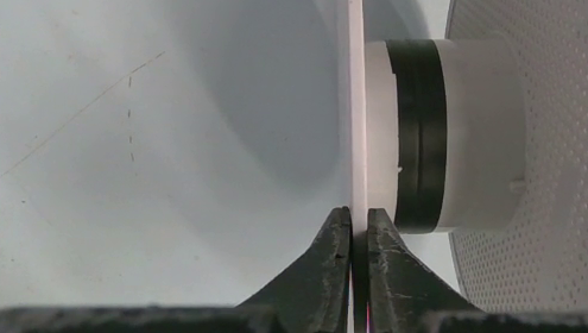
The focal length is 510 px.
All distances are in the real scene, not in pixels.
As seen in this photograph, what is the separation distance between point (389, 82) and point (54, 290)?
10.43 inches

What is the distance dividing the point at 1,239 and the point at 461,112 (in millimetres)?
296

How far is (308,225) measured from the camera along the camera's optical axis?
0.327m

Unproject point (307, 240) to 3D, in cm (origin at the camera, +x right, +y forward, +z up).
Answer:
(0.9, 32.9, -4.7)

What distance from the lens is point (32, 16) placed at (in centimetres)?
32.4

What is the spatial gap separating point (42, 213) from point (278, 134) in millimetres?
153

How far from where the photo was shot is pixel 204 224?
332 millimetres

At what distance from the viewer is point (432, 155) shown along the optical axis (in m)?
0.181

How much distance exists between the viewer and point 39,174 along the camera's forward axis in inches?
13.21

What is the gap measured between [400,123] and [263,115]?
5.92 inches

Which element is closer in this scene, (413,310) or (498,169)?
(413,310)

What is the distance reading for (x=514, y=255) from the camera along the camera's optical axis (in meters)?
0.174

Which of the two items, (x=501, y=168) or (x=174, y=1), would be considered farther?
(x=174, y=1)

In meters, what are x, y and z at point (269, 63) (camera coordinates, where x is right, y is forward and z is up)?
(-0.014, 0.317, 0.063)

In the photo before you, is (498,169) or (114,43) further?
(114,43)

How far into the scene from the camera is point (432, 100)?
0.182m

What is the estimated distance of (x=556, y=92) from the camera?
15.1 cm
